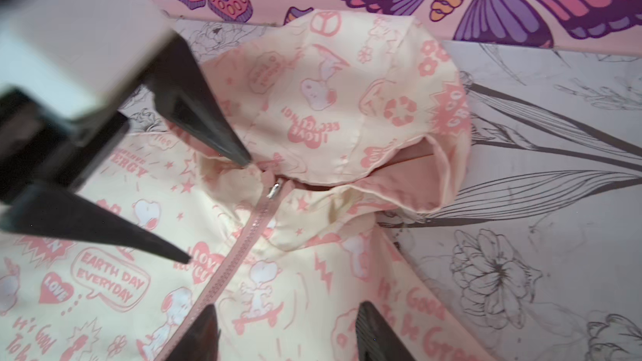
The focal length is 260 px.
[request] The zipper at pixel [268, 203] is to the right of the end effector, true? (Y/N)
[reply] N
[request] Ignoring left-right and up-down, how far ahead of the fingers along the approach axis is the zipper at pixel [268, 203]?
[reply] 13.7 centimetres from the fingertips.
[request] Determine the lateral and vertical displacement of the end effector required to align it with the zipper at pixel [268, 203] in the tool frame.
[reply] It's 1.9 centimetres to the left and 4.2 centimetres down.
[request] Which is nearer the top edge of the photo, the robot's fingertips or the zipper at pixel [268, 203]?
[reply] The zipper at pixel [268, 203] is nearer the top of the photo than the robot's fingertips.
